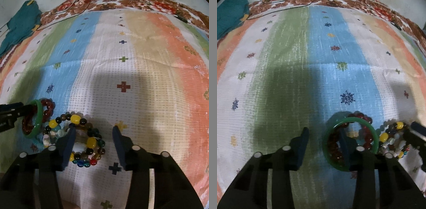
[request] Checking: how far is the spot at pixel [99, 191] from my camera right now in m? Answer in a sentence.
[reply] I'd say 0.096m.
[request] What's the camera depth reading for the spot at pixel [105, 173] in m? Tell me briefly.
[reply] 0.108m from the camera.
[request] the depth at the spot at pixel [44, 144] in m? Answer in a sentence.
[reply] It's about 0.110m away.
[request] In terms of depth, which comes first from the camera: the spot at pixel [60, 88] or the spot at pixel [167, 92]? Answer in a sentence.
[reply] The spot at pixel [167, 92] is closer.
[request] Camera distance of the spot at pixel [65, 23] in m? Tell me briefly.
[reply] About 0.325m from the camera.
